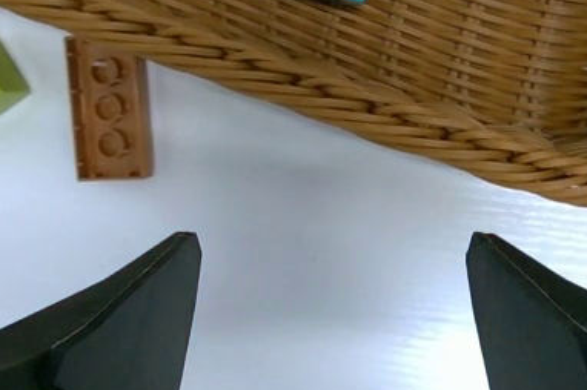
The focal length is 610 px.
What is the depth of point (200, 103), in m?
0.27
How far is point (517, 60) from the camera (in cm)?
24.6
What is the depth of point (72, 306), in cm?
9.6
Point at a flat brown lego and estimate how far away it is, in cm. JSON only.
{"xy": [109, 105], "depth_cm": 26.6}
